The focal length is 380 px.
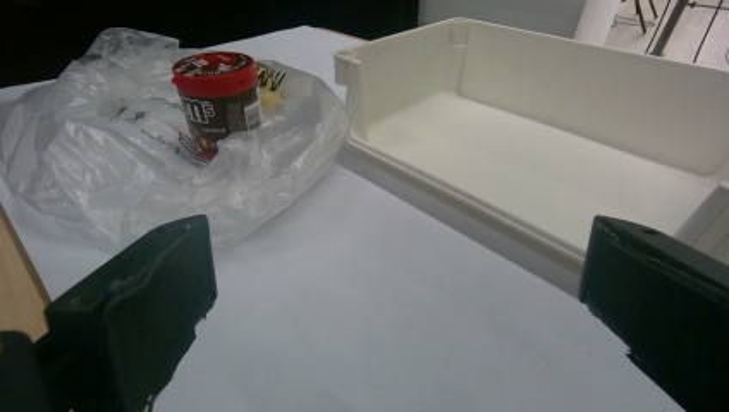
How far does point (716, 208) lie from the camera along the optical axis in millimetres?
168

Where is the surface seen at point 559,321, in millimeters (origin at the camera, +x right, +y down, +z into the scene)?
(108, 65, 206)

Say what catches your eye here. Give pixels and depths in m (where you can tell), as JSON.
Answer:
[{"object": "empty white tray", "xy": [549, 146], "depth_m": 0.348}, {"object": "crumpled clear plastic bag", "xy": [104, 162]}, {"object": "red-lidded candy jar", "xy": [215, 95], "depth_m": 0.286}]

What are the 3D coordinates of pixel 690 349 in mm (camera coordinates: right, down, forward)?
(55, 24, 62)

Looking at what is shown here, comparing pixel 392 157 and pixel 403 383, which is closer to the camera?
pixel 403 383

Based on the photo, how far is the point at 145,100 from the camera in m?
0.381

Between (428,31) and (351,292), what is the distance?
0.942 ft

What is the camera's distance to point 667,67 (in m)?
0.302

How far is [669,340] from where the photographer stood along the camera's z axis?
0.215ft

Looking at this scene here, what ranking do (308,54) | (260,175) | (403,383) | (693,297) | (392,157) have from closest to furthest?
(693,297) → (403,383) → (260,175) → (392,157) → (308,54)

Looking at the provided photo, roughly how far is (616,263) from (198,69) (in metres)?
0.299

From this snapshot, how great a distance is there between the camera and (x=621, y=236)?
2.95 inches

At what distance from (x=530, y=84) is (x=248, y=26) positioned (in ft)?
2.979

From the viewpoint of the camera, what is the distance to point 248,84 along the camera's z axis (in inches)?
11.72

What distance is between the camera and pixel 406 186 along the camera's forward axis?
296 mm

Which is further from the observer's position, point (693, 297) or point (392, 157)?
point (392, 157)

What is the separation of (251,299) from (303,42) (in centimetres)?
50.1

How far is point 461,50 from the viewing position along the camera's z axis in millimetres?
410
